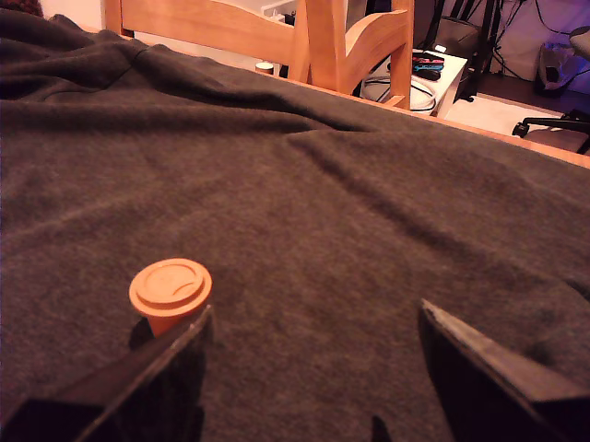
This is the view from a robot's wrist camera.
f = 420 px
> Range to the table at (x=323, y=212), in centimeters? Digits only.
25.4
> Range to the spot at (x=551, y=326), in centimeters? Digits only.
19.2
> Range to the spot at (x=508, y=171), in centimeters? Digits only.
28.1
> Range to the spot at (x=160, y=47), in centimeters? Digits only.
41.6
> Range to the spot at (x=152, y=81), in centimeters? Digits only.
37.6
